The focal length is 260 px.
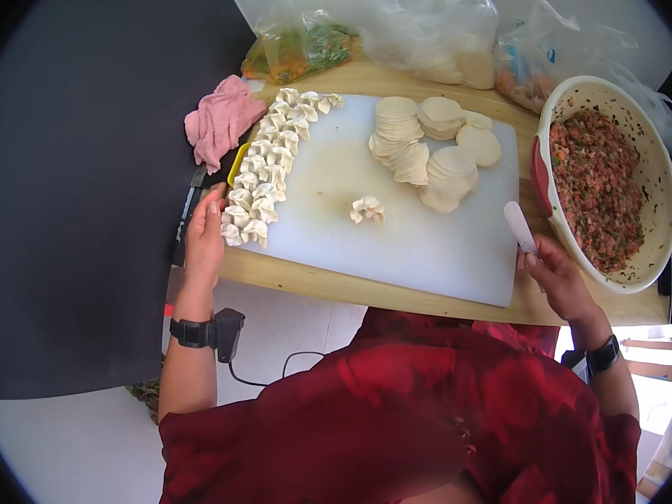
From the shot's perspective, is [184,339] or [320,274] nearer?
[184,339]

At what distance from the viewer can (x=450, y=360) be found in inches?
7.83

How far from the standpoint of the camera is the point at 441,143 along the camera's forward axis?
0.341 meters

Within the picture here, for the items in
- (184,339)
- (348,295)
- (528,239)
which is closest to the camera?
(528,239)

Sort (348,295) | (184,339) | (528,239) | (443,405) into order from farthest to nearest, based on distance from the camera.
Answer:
(348,295) → (184,339) → (528,239) → (443,405)

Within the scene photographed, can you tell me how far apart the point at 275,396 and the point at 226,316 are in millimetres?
129

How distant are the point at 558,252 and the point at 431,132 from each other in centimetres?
24.8

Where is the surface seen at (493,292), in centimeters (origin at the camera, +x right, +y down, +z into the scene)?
(20.9, 5.4, 29.6)

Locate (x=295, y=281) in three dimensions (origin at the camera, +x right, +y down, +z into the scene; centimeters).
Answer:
(-5.8, 4.3, 37.0)

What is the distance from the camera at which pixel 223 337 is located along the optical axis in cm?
30.3

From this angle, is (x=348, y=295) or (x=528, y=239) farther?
(x=348, y=295)

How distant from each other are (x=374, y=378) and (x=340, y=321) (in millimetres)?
883

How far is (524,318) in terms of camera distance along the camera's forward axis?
291mm

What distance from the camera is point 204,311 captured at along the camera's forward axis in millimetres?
304

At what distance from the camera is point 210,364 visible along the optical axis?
307 millimetres

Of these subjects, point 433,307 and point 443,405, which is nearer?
point 443,405

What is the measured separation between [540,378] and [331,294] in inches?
11.11

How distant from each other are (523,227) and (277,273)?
0.337 m

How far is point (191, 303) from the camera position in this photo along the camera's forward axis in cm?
28.9

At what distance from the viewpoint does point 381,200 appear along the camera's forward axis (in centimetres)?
34.9

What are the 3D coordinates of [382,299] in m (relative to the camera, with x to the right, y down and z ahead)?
(0.062, 0.064, 0.343)

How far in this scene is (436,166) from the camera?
12.51 inches

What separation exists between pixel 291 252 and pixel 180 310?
17.8 centimetres
